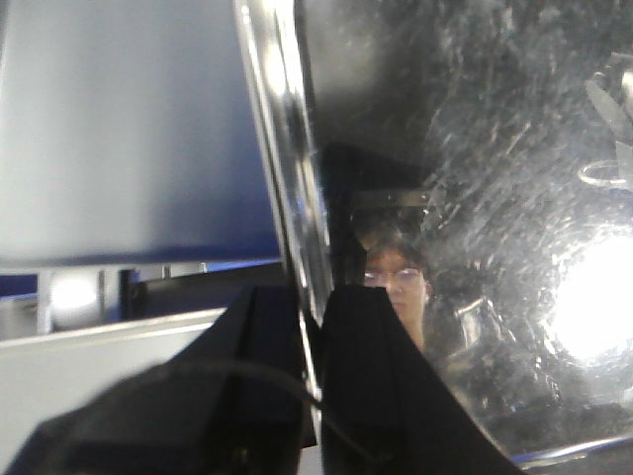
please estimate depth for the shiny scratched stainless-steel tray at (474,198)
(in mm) That's 142 millimetres.
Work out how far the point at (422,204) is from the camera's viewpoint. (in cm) Around 14.2 centimetres.
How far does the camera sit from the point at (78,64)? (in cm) The point at (78,64) sits about 24.7 centimetres away.
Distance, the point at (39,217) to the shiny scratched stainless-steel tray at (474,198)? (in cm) About 20.7 centimetres.
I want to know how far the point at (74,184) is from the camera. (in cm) Depth: 24.7 centimetres.
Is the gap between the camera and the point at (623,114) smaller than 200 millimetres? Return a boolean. true
